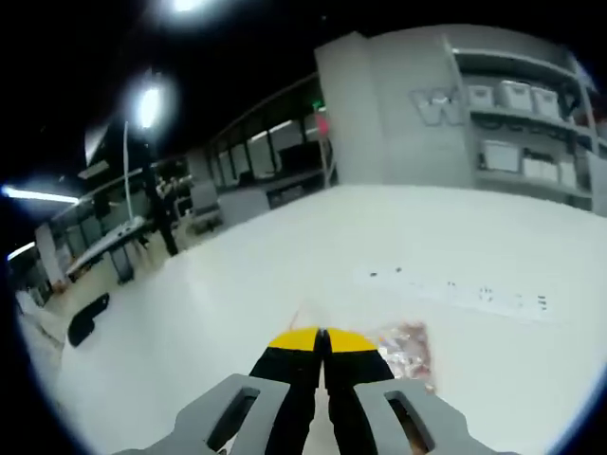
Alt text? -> A robot gripper with grey and black fingers over a white table in a dim workspace.
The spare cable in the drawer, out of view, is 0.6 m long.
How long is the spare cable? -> The spare cable is 0.6 m long.
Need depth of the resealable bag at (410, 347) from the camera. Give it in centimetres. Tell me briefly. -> Approximately 13.8 centimetres.
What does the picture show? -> A fisheye view across a white tabletop shows a gripper in front, a small clear packet, a white strip with dark marks, and shelves holding white bins behind.
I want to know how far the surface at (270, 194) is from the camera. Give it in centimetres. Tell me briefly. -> Approximately 205.7 centimetres.
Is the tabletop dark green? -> No, it's white.
